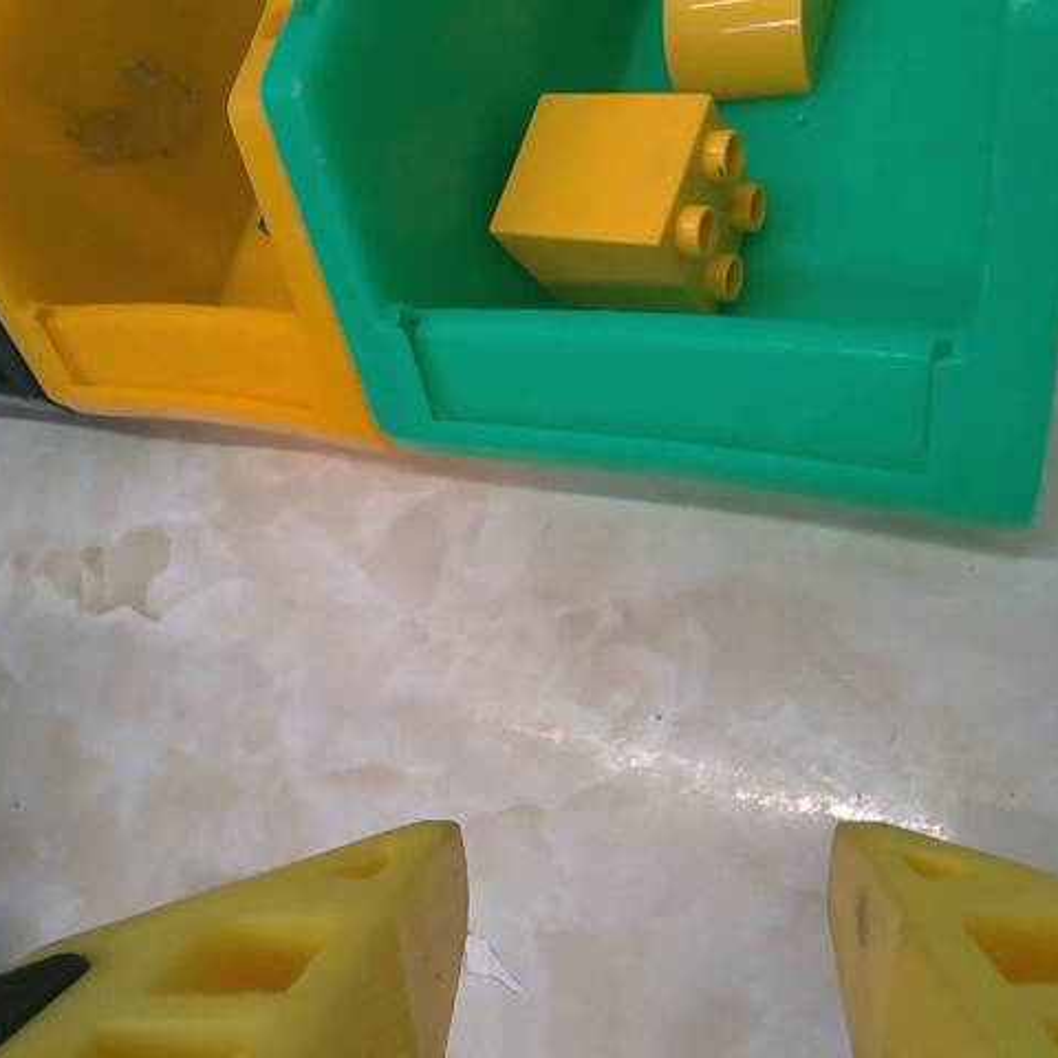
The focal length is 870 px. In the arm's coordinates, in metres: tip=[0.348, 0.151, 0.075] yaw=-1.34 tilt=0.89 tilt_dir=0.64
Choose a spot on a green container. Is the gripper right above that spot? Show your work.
Green container: at (688, 397)
Spot straight below the gripper: (813, 857)
Error right in the picture ≈ -0.004 m
Error up in the picture ≈ 0.069 m
Picture right, in the arm's axes = (cos(yaw), sin(yaw)) = (cos(-1.34), sin(-1.34)) = (0.229, -0.973)
Picture up, in the arm's axes = (-sin(yaw), cos(yaw)) = (0.973, 0.229)
Move = error right * picture right + error up * picture up = -0.004 * (0.229, -0.973) + 0.069 * (0.973, 0.229) = (0.066, 0.020) m
Goal = tip + move = (0.348, 0.151) + (0.066, 0.020) = (0.414, 0.171) m
Distance to move = sqrt(0.066^2 + 0.020^2) = 0.069 m
Lined up (within 0.02 m)? 0.069 >= 0.02, so no
